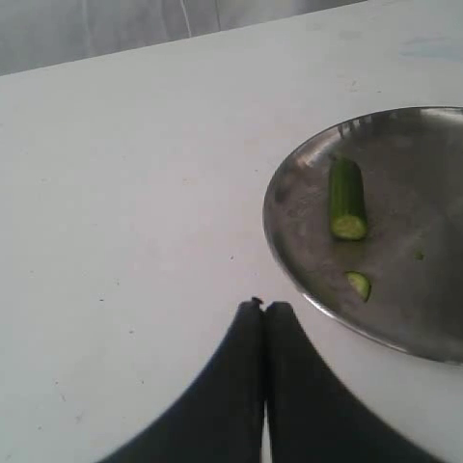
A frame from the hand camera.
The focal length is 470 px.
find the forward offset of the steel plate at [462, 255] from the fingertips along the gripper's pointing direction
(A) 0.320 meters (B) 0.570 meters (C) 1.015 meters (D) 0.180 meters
D
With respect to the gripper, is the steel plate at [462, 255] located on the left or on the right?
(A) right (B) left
A
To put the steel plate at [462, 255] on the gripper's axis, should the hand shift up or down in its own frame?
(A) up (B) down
B
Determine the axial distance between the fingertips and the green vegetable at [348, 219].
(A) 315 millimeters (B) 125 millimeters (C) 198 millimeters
C
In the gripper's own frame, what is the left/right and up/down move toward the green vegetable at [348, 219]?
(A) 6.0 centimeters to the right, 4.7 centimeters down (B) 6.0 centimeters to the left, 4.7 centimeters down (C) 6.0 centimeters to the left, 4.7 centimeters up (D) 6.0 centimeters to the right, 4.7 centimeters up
A
